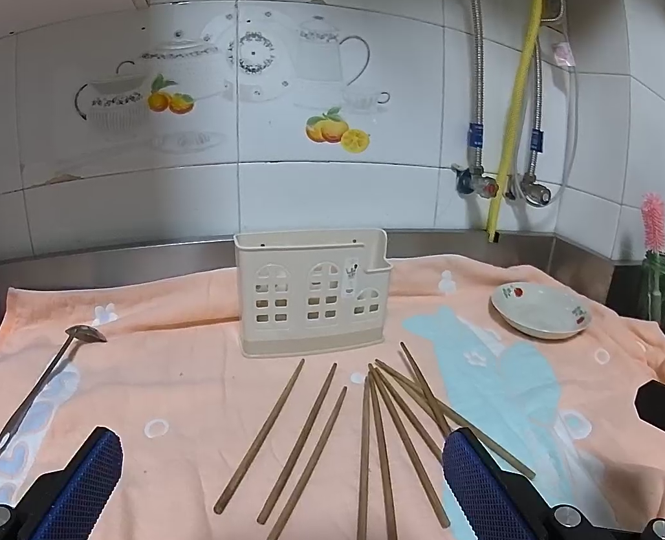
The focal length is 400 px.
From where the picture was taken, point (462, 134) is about 64.3 centimetres away.
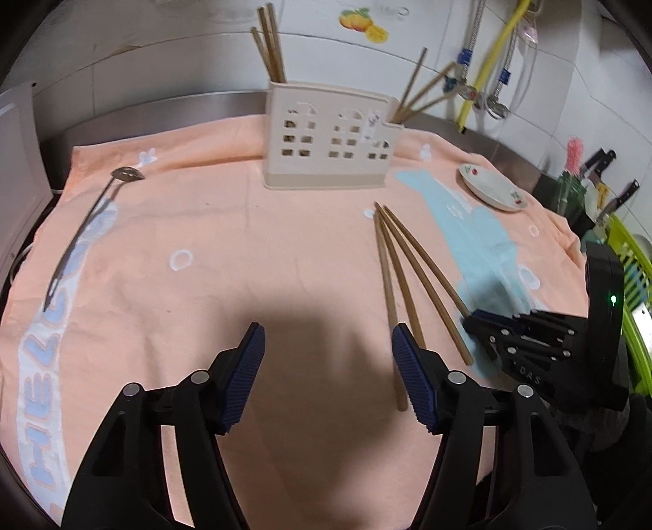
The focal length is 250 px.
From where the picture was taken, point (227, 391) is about 6.9 centimetres away.
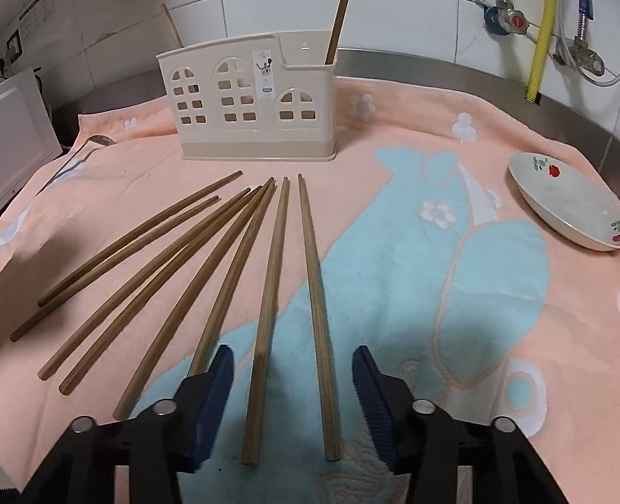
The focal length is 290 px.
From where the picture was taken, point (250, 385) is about 13.6 centimetres away.
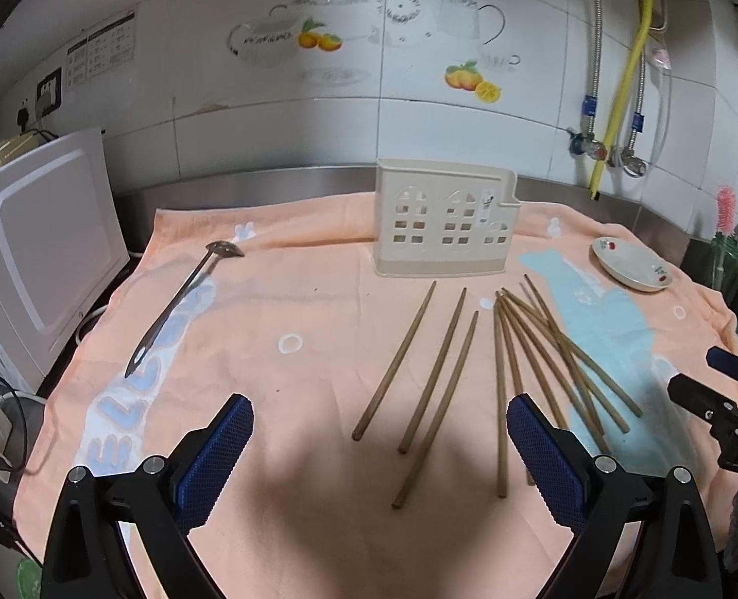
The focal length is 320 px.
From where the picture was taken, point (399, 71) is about 38.8 centimetres away.
